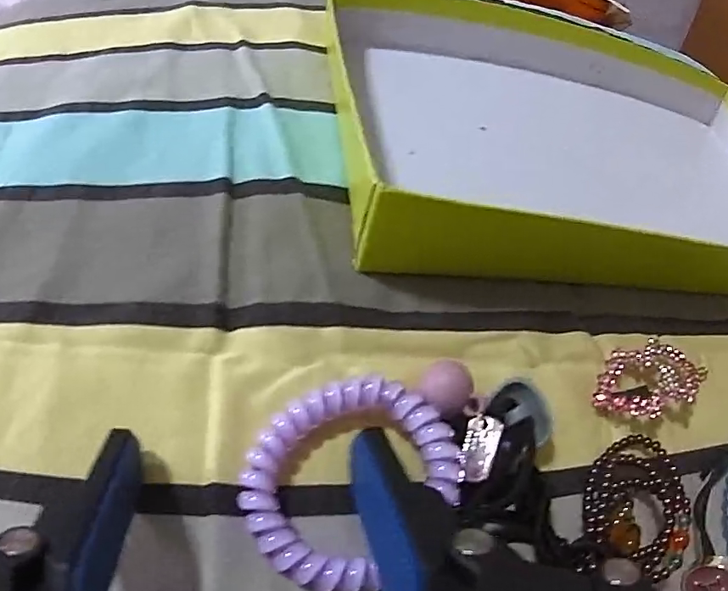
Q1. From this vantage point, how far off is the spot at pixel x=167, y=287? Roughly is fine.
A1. 14 centimetres

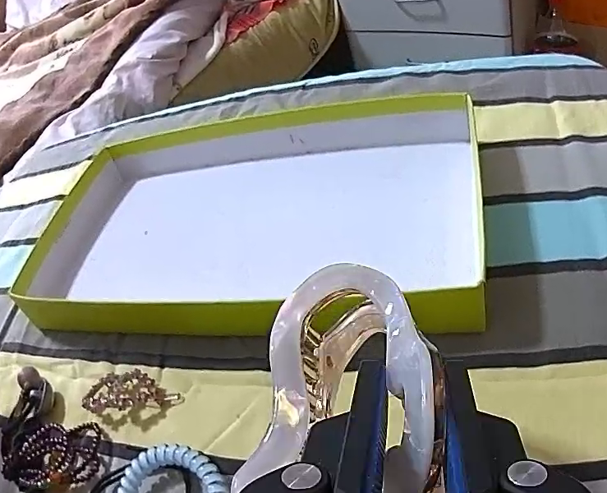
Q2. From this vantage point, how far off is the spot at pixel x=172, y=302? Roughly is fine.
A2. 23 centimetres

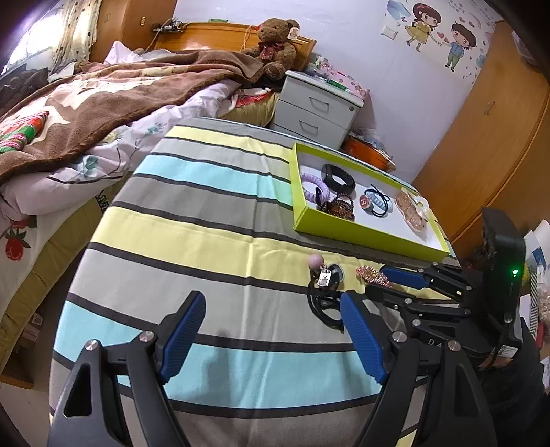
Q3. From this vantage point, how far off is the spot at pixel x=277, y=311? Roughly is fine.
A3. 16 centimetres

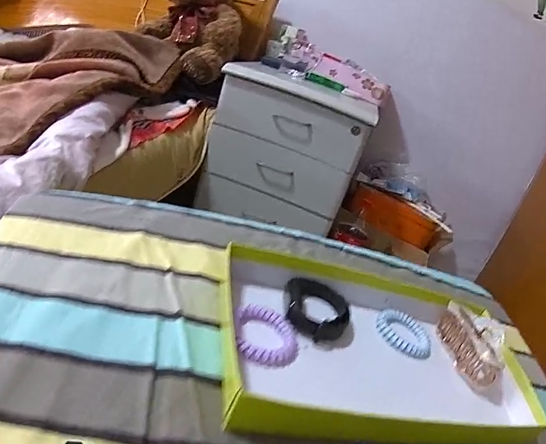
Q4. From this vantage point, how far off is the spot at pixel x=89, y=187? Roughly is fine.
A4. 73 centimetres

